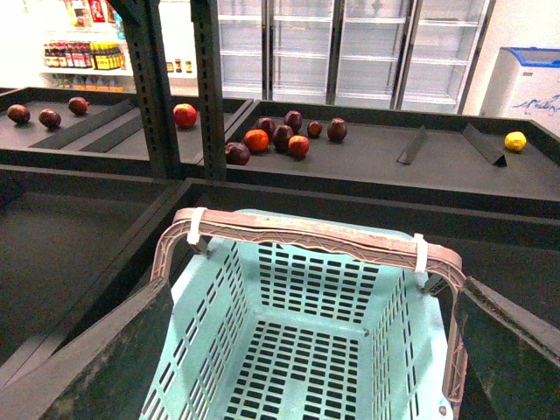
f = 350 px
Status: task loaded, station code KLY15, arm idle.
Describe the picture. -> A pale green shopping basket sits in front of dark store display counters with scattered round fruit, with shelves of bottles and a glass-fronted unit behind.
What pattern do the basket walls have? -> The walls have rows of small slots.
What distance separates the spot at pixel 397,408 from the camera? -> roughly 37.5 centimeters
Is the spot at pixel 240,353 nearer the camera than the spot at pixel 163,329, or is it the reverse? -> the spot at pixel 163,329
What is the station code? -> KLY15
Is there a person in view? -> No, nobody is visible.
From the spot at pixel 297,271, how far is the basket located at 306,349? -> roughly 12.4 centimeters
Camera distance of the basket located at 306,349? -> roughly 55.0 centimeters
